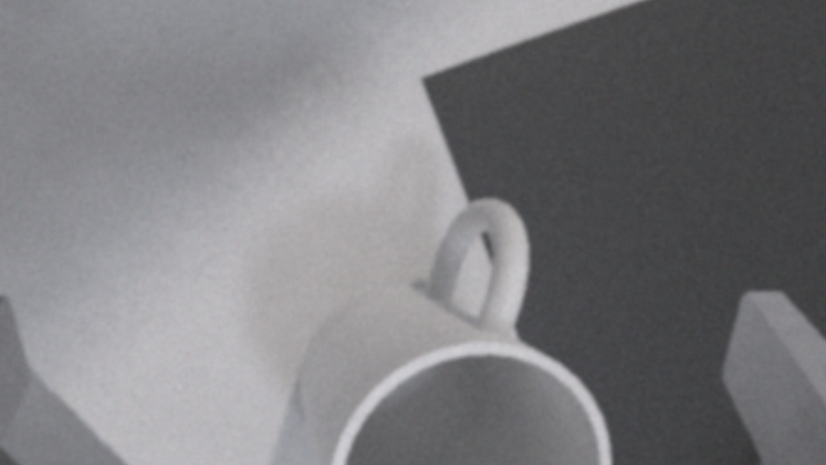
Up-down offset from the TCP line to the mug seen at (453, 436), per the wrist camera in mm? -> down: 154mm
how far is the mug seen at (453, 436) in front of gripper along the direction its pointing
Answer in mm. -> approximately 150mm
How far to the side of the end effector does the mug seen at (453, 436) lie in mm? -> right: 30mm
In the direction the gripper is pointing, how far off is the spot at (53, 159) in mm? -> approximately 178mm
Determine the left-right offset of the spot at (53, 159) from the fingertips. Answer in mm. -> left: 120mm
